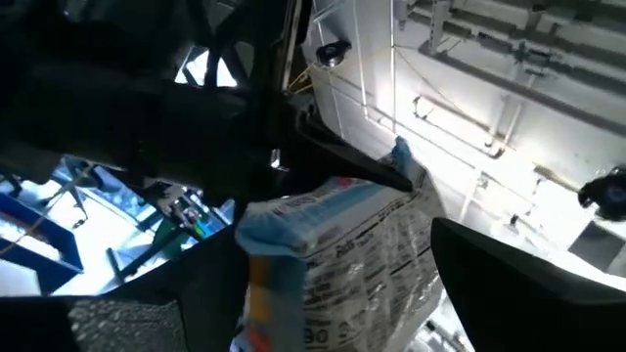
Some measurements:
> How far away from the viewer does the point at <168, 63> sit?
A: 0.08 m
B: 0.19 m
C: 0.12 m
B
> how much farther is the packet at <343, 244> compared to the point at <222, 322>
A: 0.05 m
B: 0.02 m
A
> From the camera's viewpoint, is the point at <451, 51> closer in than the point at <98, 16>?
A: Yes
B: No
B
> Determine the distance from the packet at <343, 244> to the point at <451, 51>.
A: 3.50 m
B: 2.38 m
B
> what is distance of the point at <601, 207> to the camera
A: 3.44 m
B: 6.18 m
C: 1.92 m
C
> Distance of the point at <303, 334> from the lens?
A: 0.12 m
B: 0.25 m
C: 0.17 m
A
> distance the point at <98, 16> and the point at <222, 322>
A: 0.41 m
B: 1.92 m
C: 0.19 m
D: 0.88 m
C
